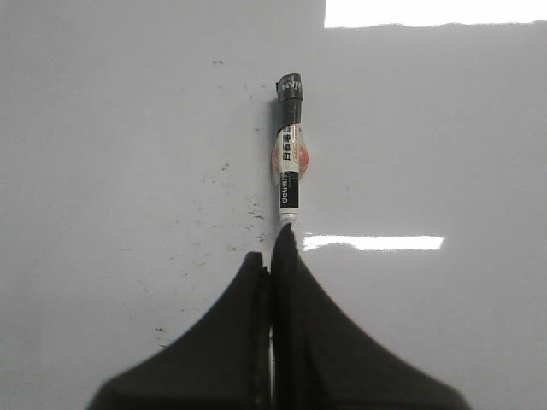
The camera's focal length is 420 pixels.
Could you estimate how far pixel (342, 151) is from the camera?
34.5 cm
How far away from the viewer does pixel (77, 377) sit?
31.3 cm
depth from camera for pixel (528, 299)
32.3 cm
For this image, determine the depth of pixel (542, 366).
31.5 cm
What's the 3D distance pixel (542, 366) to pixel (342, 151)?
22.0 cm
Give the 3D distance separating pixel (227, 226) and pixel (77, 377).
15.6 cm
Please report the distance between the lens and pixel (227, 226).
33.4 cm
